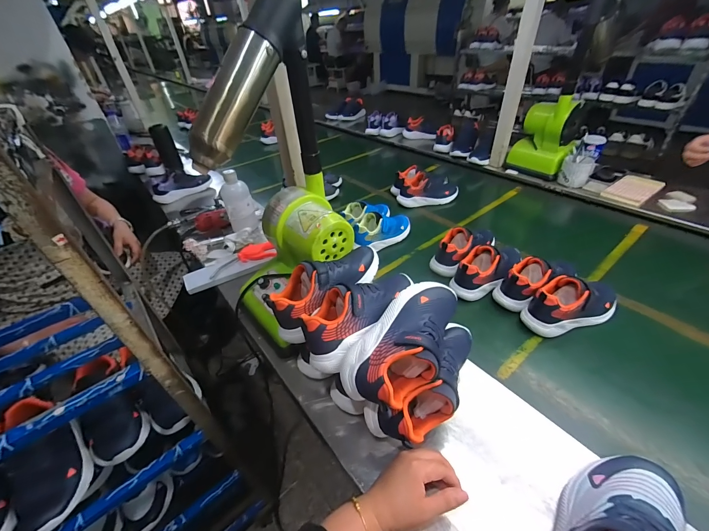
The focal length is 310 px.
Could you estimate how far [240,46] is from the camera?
0.403 meters

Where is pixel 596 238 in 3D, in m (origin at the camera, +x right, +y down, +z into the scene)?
(0.758, -0.086, 0.960)

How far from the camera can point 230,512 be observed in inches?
37.12

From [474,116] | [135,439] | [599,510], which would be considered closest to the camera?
[599,510]

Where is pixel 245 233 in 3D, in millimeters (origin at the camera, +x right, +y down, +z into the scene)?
(-293, -87, 827)

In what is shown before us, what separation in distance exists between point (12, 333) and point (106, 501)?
32.8 centimetres

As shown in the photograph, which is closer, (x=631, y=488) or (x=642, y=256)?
(x=631, y=488)

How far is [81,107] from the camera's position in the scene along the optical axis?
114.5cm

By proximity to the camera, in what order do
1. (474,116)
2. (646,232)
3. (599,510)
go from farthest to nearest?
1. (474,116)
2. (646,232)
3. (599,510)

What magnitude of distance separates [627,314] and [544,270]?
0.183 metres

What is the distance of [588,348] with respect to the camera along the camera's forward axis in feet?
1.977

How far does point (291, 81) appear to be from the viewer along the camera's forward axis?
47.6 centimetres

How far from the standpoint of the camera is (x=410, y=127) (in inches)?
55.67

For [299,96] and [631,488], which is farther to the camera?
[299,96]

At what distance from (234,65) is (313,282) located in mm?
311

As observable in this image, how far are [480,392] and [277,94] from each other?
931 mm

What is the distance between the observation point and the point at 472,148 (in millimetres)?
1257

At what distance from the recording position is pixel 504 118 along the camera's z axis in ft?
3.426

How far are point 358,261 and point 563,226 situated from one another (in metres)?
0.879

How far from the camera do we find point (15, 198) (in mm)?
281

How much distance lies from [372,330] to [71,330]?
518 millimetres

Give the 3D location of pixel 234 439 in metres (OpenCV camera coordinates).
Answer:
(-0.434, 0.628, 1.104)

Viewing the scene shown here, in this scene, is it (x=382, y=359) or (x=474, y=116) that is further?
(x=474, y=116)
